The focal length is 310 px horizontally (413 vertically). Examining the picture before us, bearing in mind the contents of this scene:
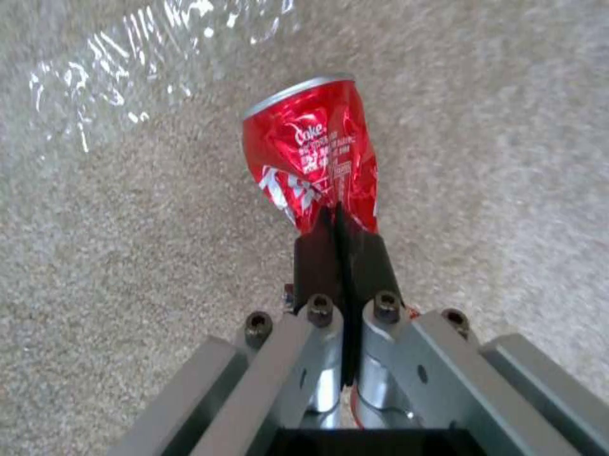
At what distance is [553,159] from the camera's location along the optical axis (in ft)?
0.721

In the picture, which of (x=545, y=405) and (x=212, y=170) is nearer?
(x=545, y=405)

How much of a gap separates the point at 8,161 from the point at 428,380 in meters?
0.216

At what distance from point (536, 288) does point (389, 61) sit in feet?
0.552

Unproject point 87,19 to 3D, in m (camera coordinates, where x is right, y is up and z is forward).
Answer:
(-0.116, 0.084, 0.164)

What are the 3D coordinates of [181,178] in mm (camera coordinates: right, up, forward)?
(-72, 22, 180)

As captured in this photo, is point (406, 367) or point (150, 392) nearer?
point (406, 367)

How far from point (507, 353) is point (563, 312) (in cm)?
22.0

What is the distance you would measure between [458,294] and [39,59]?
0.275 meters

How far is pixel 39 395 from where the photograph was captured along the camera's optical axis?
0.590 ft

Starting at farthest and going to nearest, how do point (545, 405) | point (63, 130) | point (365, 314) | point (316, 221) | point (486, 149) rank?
1. point (486, 149)
2. point (63, 130)
3. point (316, 221)
4. point (365, 314)
5. point (545, 405)

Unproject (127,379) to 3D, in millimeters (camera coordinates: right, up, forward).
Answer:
(-108, -69, 187)

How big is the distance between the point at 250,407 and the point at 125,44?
0.172 m

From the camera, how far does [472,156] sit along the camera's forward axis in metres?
0.209

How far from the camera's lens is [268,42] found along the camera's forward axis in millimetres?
180

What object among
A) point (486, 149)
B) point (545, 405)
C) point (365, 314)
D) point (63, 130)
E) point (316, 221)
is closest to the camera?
point (545, 405)

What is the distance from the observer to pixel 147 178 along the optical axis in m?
0.177

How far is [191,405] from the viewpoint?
0.065 meters

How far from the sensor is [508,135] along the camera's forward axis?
212mm

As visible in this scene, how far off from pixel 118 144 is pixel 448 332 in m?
0.178

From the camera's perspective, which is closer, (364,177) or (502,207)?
(364,177)

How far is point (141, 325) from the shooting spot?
0.185 m

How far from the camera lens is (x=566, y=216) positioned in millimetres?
227
